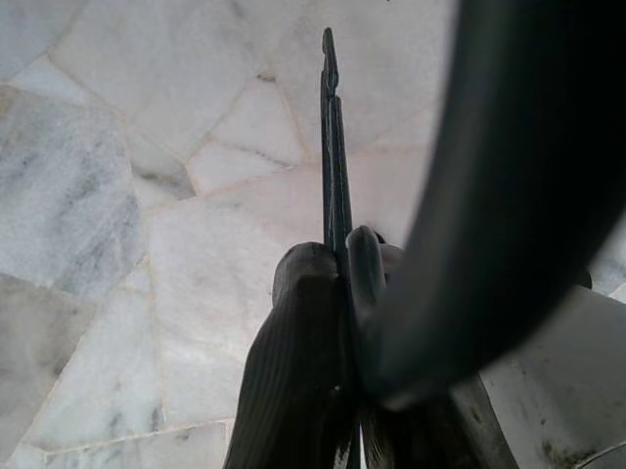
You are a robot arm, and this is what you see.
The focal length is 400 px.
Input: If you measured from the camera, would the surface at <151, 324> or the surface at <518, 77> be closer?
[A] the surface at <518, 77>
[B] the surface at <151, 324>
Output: A
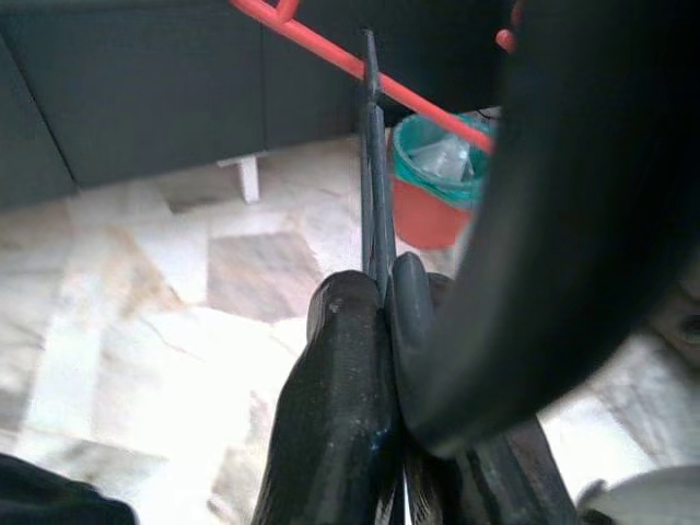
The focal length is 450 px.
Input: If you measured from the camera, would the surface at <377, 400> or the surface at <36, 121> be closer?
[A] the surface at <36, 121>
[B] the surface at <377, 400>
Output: B
